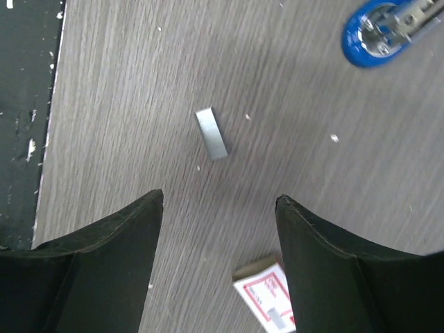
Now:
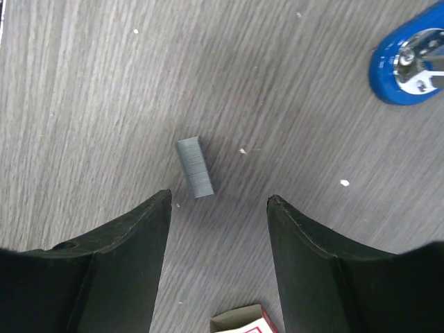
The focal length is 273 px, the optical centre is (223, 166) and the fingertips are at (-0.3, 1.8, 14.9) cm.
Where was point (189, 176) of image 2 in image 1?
[206, 141]
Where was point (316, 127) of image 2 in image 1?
[304, 93]
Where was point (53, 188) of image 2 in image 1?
[98, 160]
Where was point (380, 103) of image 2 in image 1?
[354, 69]
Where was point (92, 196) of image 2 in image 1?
[129, 165]
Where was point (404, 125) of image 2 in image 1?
[377, 85]
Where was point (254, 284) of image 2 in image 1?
[267, 238]
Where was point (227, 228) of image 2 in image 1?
[240, 185]
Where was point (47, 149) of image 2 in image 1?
[93, 127]
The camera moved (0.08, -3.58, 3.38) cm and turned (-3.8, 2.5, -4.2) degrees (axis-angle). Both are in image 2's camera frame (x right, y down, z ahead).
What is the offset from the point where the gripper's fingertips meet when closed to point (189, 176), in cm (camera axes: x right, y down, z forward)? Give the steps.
Same point in image 1: (206, 141)
Lens distortion: small
Corrected for the turn = (206, 141) rotated by (3.8, -2.5, 4.2) degrees = (196, 121)
Parallax in y = 121 − 176 = -55 px
Pixels from centre = 121 − 166 = -45 px
Depth = (focal length × move down − pixels from centre × move ahead) / parallax = (273 × (-3.58) − (-45) × 3.38) / (-55) = (-977.34 − (-152.1)) / (-55) = -825.24 / (-55) = 15.0 cm
Right of the camera = (x − centre x) × depth / focal length = (189 − 223) × 15.0 / 273 = -1.9 cm
Down from the camera = (y − centre y) × depth / focal length = (176 − 166) × 15.0 / 273 = 0.5 cm
From the fingertips = (right, down, depth) − fingertips = (-1.9, 0.5, 15.0) − (-0.3, 1.8, 14.9) = (-1.6, -1.3, 0.1) cm
Would the fingertips close on that exact spot? maybe
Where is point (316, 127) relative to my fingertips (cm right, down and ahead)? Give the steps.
Same point in image 1: (304, 93)
Lens distortion: small
Corrected for the turn = (304, 93) rotated by (3.8, -2.5, 4.2) degrees = (298, 80)
Parallax in y = 80 − 127 = -47 px
Pixels from centre = 80 − 166 = -86 px
Depth = (focal length × move down − pixels from centre × move ahead) / parallax = (273 × (-3.58) − (-86) × 3.38) / (-47) = (-977.34 − (-290.68)) / (-47) = -686.66 / (-47) = 14.6 cm
Right of the camera = (x − centre x) × depth / focal length = (316 − 223) × 14.6 / 273 = 5.0 cm
Down from the camera = (y − centre y) × depth / focal length = (127 − 166) × 14.6 / 273 = -2.1 cm
From the fingertips = (right, down, depth) − fingertips = (5.0, -2.1, 14.6) − (-0.3, 1.8, 14.9) = (5.3, -3.9, -0.3) cm
Would the fingertips close on that exact spot? no
